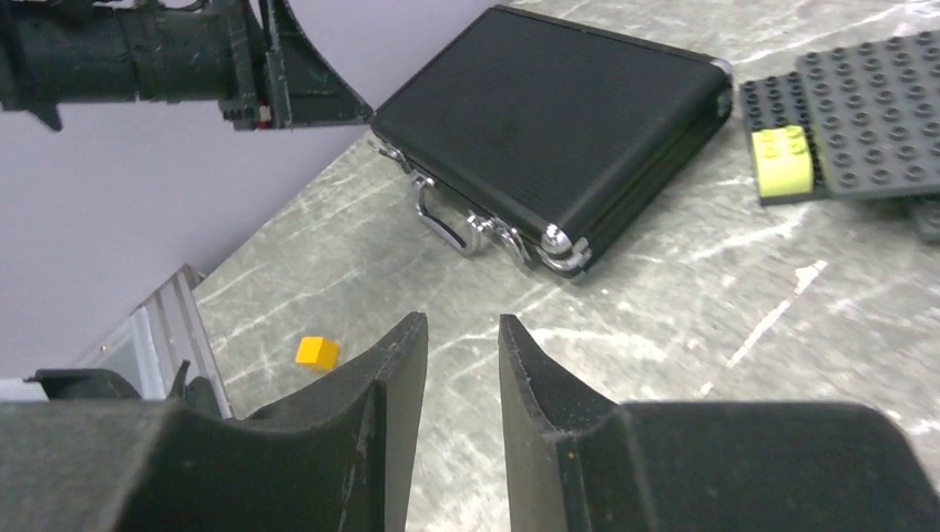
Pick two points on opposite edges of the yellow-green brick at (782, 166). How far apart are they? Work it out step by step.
Actual size ≈ 5.1 cm
Opposite edges: (777, 129), (787, 195)
Size in the image = sqrt((787 - 777)^2 + (195 - 129)^2) = 67 px
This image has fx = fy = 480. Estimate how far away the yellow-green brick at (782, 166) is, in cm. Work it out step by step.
Distance = focal length * actual size / size in the image = 480 * 5.1 / 67 = 36.5 cm
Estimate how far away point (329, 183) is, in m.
0.603
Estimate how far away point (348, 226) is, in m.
0.545
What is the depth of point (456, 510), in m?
0.336
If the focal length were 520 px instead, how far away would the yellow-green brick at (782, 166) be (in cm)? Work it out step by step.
Distance = focal length * actual size / size in the image = 520 * 5.1 / 67 = 39.6 cm
